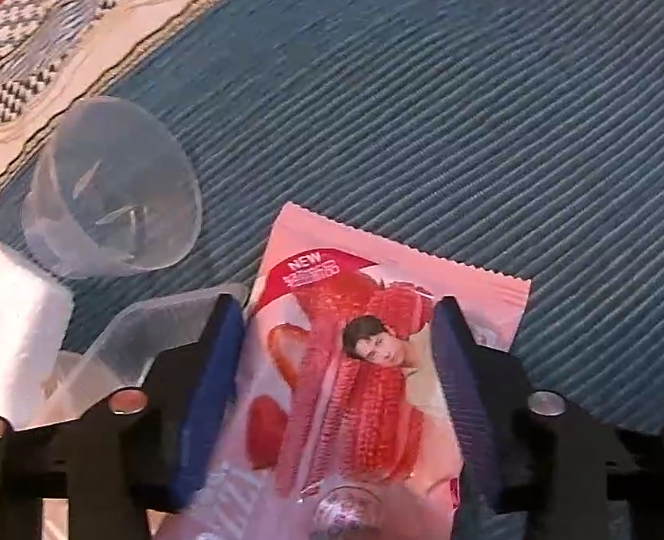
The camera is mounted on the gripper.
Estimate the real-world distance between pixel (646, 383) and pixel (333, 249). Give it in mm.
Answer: 99 millimeters
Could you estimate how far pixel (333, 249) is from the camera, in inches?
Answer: 5.6 inches
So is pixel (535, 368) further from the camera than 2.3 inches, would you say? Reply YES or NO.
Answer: YES
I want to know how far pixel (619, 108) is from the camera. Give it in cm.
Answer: 13.7 centimeters
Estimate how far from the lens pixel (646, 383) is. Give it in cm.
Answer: 11.4 centimeters
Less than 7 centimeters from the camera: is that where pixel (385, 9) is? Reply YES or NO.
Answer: NO
